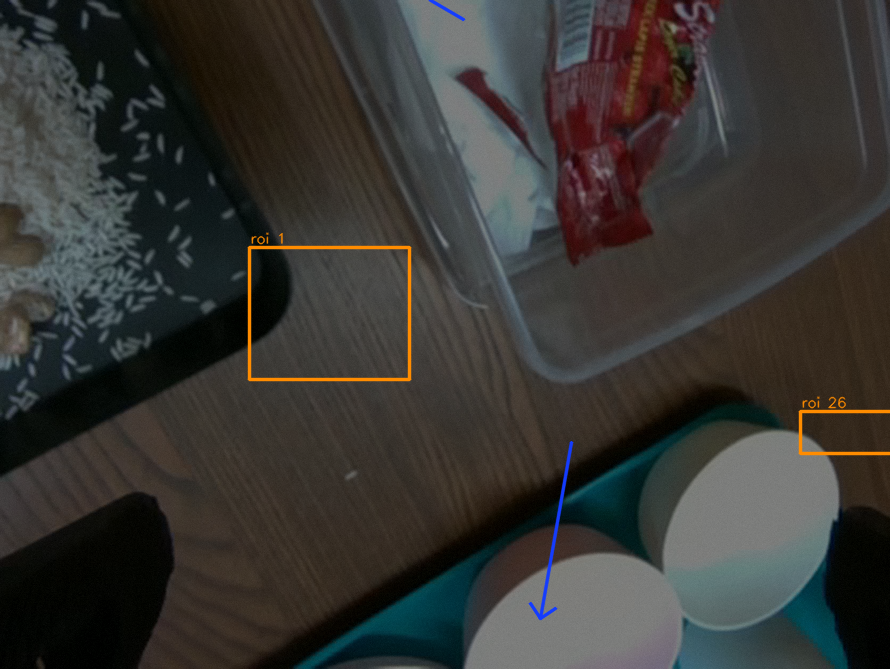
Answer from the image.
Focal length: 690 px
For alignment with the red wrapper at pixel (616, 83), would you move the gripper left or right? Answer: Right, judging by the image.
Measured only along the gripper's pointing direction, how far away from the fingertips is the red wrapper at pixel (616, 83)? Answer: Looks like 0.236 metres.
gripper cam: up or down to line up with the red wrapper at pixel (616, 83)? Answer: It's up.
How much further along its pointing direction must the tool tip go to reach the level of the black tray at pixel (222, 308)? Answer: Around 0.195 metres forward.
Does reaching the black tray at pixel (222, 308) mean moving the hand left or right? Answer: That's left.
